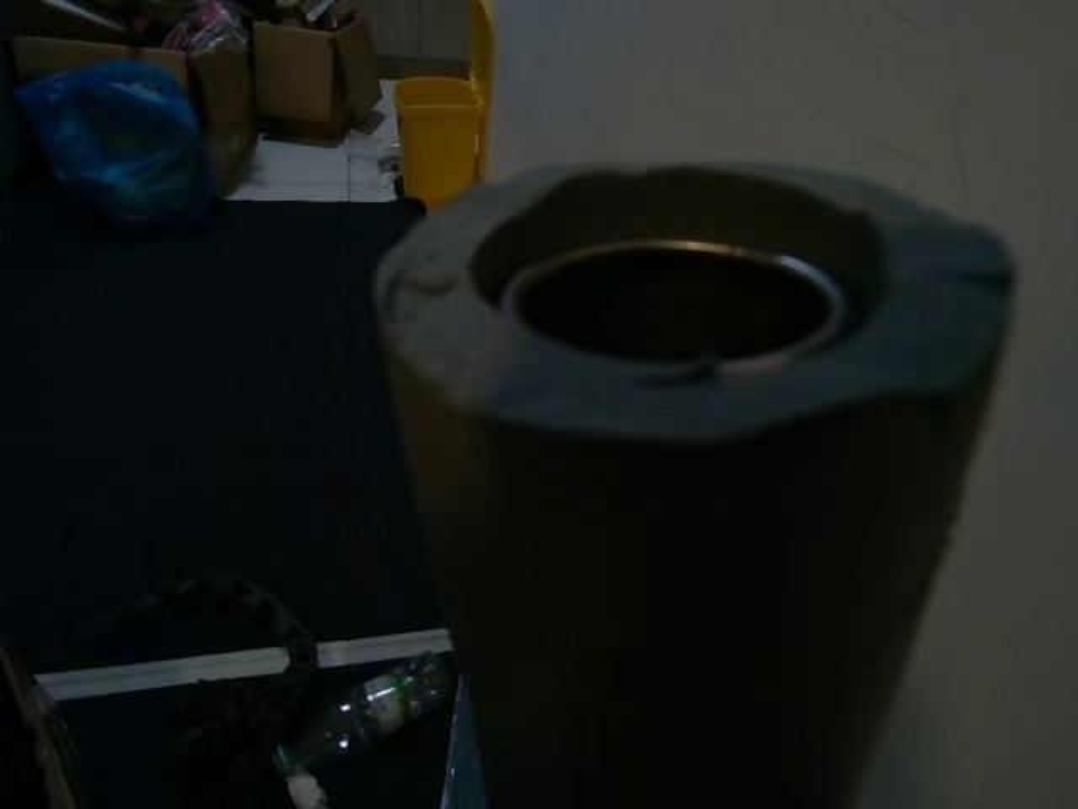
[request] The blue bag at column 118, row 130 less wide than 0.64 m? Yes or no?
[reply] yes
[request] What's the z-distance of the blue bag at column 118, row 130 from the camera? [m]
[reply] 1.37 m
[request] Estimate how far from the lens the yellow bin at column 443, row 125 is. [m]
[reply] 1.57 m
